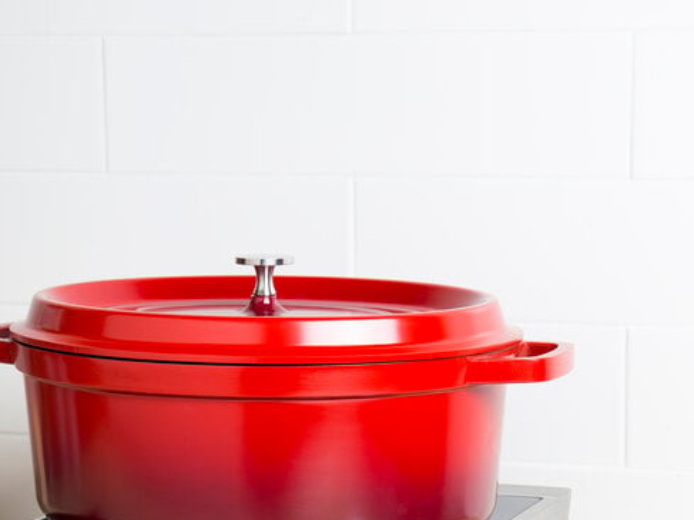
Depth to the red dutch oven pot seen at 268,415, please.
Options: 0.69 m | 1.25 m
1.25 m
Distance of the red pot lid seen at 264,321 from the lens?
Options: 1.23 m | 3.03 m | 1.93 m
1.23 m
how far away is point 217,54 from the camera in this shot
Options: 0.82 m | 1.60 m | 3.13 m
1.60 m
